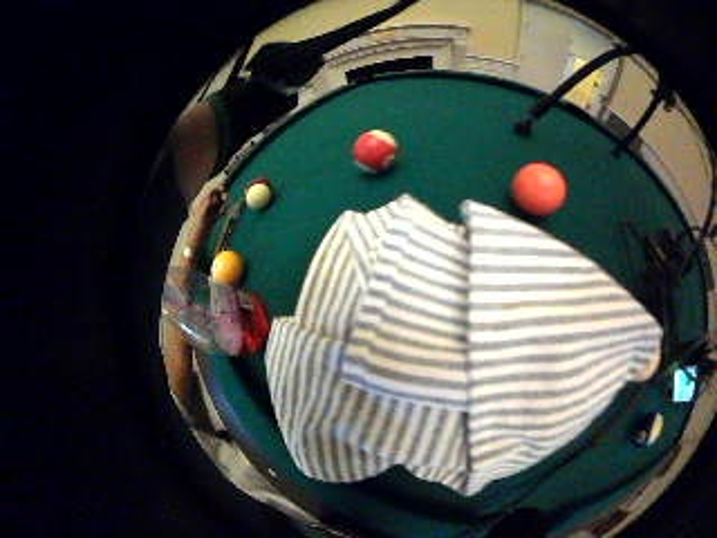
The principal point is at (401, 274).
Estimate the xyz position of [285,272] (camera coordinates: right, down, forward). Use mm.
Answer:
(-141, -3, 182)

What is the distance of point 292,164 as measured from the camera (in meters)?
0.30

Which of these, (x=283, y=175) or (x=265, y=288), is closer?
(x=265, y=288)

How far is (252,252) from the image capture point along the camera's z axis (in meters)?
0.21

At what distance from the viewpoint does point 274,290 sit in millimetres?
176

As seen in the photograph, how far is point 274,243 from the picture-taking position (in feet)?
0.68

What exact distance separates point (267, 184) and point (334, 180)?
14.4 cm

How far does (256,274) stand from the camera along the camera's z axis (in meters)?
0.19

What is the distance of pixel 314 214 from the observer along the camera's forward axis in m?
0.21

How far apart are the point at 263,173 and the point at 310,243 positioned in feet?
1.29

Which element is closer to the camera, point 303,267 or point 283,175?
point 303,267

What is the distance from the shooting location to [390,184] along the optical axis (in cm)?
19.7

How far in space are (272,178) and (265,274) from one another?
0.934ft

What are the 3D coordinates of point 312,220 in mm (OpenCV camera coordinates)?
(-118, -72, 204)

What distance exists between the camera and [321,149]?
29.8 cm

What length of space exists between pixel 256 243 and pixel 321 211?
5.28 inches

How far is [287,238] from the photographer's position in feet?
0.66

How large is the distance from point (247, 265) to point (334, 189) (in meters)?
0.18

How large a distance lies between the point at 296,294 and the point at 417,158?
236 millimetres

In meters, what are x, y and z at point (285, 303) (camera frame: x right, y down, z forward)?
(-0.130, 0.033, 0.166)

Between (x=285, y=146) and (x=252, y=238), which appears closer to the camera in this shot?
(x=252, y=238)
